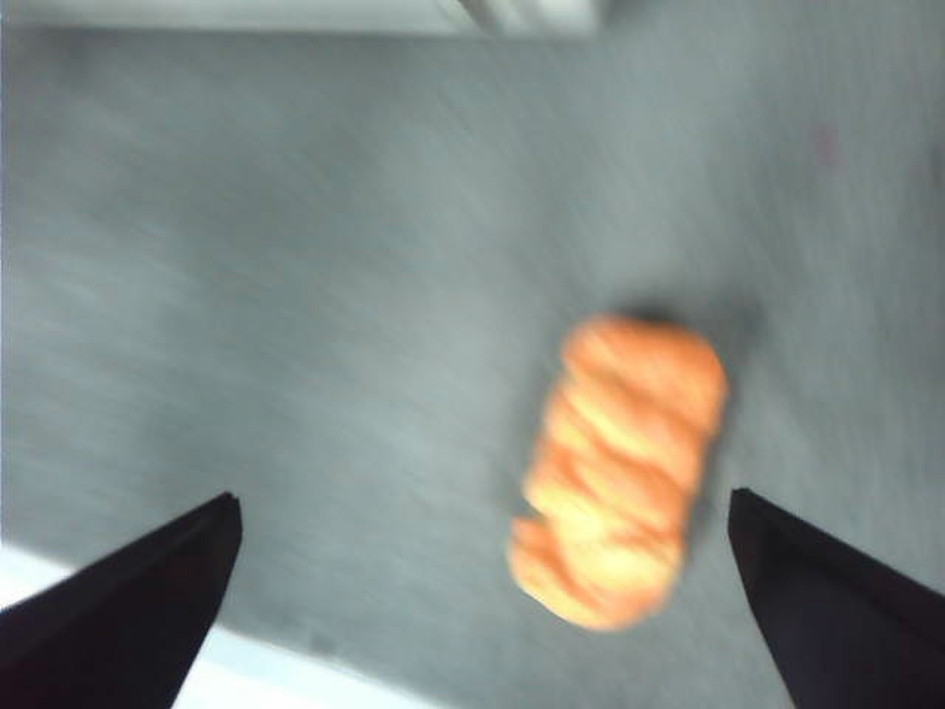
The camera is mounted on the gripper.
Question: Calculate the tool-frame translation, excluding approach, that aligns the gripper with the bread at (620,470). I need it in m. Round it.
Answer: right by 0.05 and down by 0.05

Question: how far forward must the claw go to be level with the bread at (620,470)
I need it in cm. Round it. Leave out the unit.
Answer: 9

